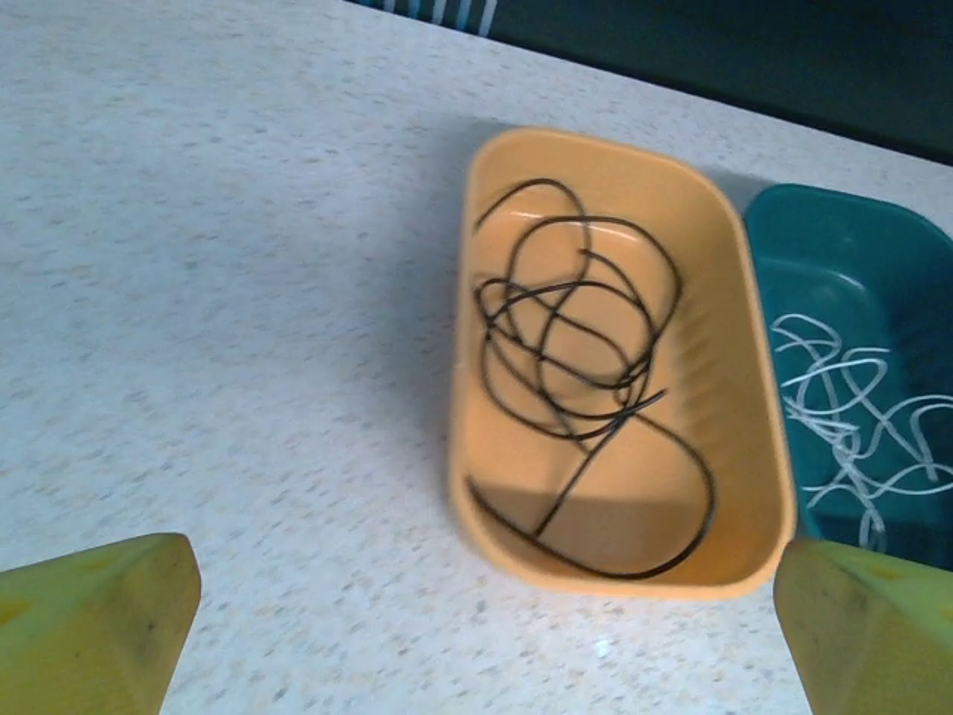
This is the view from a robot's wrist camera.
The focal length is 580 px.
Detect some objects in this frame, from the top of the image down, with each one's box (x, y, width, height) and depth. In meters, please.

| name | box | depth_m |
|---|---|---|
| orange plastic tray | [448, 128, 347, 471] | 0.320 |
| black cord | [468, 177, 248, 402] | 0.344 |
| green plastic tray | [745, 185, 208, 384] | 0.407 |
| white string | [771, 313, 182, 238] | 0.382 |

